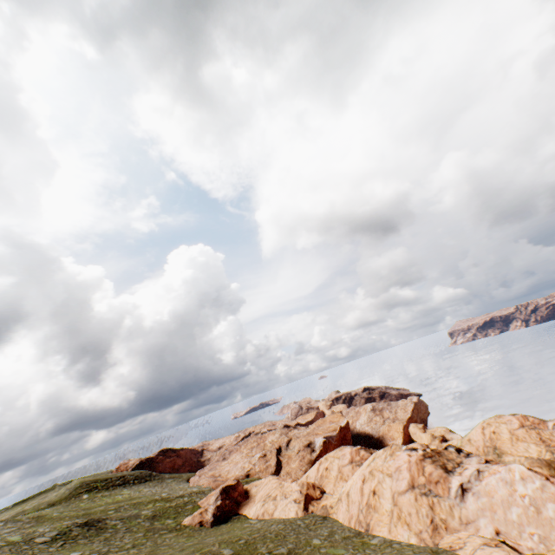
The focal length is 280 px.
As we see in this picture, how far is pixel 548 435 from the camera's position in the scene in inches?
1478

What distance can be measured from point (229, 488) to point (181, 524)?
25.5 feet

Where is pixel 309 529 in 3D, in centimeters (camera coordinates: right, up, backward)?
(287, -2285, -2517)

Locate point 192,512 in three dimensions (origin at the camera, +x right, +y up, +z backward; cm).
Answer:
(-1142, -3136, -3709)

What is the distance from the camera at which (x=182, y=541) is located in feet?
88.2

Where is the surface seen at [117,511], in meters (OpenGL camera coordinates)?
(-22.72, -33.19, -39.41)

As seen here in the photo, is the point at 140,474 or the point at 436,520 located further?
the point at 140,474

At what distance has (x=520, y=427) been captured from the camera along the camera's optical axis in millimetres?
39812

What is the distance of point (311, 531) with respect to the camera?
81.1 ft

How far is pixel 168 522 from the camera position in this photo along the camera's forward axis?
33.5 m

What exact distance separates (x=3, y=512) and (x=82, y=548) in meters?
64.3

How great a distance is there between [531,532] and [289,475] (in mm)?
41261

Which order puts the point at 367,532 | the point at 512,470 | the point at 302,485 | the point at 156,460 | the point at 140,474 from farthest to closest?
the point at 156,460 > the point at 140,474 > the point at 302,485 > the point at 367,532 > the point at 512,470

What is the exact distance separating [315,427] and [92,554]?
53.7m

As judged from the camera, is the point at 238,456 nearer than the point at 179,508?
No

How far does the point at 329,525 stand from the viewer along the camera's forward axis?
2592 centimetres

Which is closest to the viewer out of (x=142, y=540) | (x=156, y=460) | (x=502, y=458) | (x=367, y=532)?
(x=367, y=532)

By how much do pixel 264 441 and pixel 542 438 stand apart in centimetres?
6220

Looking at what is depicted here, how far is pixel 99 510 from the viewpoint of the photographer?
4094cm

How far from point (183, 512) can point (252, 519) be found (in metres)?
11.2

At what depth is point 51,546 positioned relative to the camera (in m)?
25.7

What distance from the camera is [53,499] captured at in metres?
55.4

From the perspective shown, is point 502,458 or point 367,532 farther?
point 502,458
